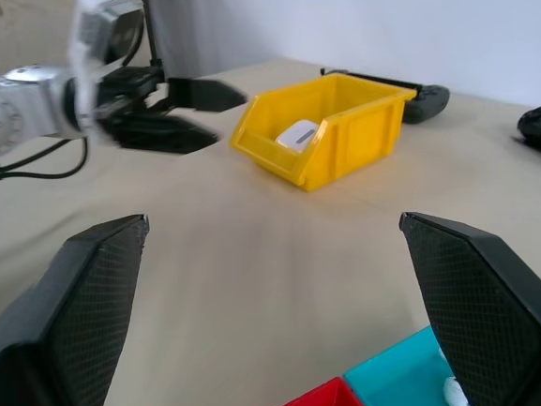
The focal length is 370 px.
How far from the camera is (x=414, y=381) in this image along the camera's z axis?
205mm

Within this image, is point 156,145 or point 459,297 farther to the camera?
point 156,145

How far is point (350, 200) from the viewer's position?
374 mm

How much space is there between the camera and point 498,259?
0.231 feet

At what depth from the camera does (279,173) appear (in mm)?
394

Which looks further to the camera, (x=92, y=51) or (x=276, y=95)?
(x=276, y=95)

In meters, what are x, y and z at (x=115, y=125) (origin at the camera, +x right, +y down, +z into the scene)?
(-0.116, -0.058, 0.272)

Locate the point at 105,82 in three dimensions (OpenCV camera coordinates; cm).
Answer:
(-12.3, -9.0, 27.1)

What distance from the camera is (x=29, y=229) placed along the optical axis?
34.2 centimetres

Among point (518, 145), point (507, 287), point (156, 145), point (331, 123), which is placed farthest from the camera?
point (518, 145)

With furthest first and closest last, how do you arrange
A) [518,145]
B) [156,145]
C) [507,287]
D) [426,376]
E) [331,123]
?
[518,145], [331,123], [156,145], [426,376], [507,287]

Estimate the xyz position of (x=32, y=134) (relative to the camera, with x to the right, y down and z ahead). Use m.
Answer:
(-0.197, -0.057, 0.296)

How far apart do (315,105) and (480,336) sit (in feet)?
1.416

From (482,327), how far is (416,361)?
6.44 inches

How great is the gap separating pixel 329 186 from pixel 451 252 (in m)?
0.322

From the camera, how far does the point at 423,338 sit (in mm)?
205

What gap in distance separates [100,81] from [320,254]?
0.215 m

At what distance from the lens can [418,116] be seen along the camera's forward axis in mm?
517

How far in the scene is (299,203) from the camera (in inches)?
14.60

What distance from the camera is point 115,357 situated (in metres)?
0.075

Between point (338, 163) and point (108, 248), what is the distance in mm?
335

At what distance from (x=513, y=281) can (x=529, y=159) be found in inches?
17.93
